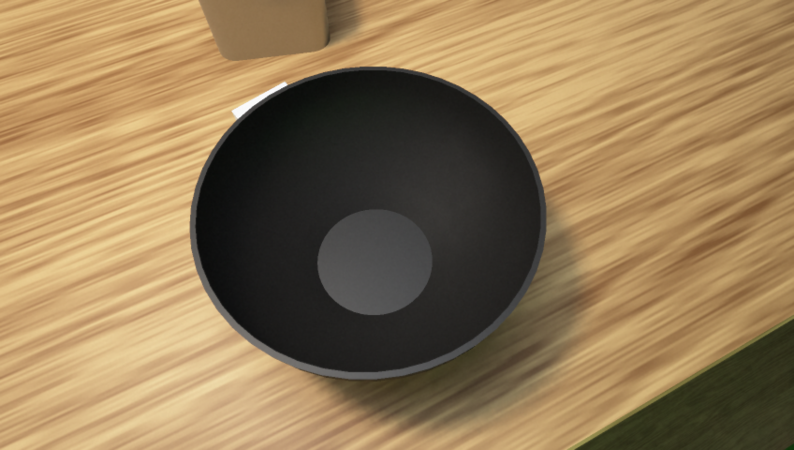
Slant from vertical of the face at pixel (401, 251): 90 degrees
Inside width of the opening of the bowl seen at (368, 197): 166 mm
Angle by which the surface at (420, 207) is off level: 41 degrees
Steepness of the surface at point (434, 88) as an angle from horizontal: 85 degrees
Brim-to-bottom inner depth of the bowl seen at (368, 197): 75 mm
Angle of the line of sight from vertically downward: 27 degrees
